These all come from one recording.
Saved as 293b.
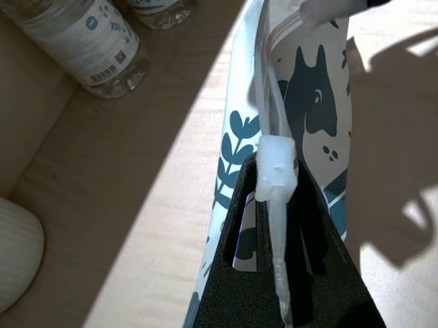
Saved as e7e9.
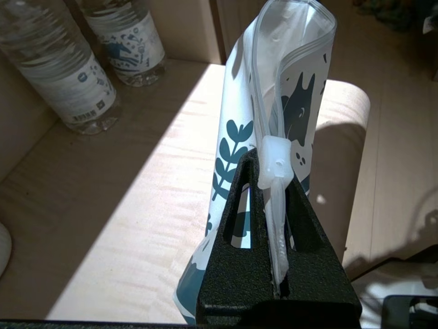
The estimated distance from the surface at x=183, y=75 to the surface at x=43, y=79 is 6.5 inches.
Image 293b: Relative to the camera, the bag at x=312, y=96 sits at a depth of 5.6 inches.
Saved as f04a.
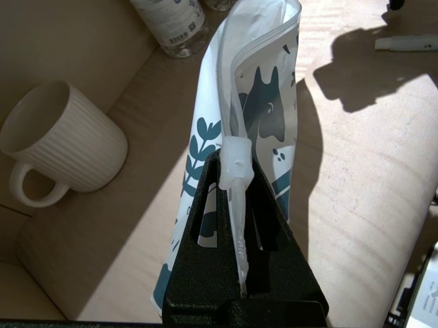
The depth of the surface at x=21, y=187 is 10.9 inches.
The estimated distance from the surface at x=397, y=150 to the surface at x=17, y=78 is 14.3 inches.
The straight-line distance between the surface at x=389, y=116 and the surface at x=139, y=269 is 10.1 inches.
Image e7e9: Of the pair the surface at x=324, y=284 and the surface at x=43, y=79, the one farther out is the surface at x=43, y=79.
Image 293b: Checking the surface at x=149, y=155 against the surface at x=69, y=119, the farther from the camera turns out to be the surface at x=69, y=119.
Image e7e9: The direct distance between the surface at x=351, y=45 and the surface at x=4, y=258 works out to 70.1 inches.
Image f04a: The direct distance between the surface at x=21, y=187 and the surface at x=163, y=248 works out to 5.9 inches.
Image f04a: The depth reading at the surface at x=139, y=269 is 10.6 inches.
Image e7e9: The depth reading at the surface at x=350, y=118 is 12.3 inches.
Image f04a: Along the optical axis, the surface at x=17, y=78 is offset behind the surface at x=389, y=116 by 1.8 inches.
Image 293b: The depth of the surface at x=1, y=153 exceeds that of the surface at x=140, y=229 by 2.7 inches.
